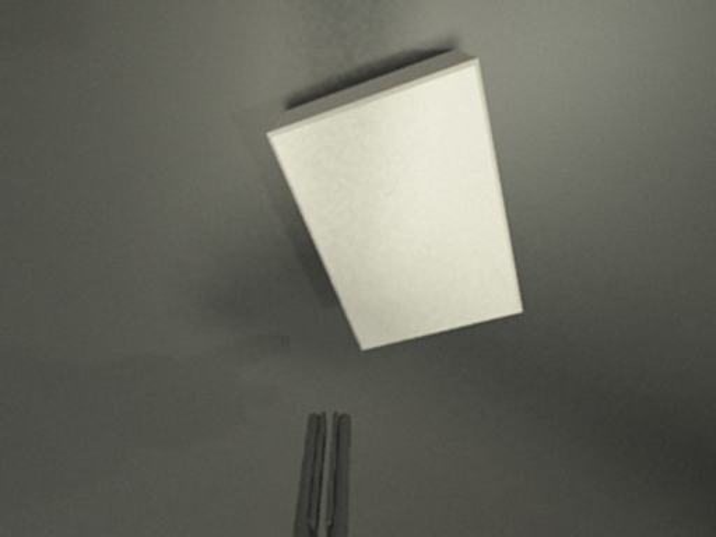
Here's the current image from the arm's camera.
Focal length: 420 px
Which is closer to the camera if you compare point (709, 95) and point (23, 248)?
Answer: Should be point (709, 95).
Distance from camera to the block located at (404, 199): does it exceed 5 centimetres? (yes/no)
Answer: yes
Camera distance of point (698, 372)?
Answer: It's about 19.0 centimetres away.
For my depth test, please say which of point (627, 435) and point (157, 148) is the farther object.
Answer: That's point (627, 435).
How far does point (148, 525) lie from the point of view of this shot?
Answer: That's 26.8 centimetres.
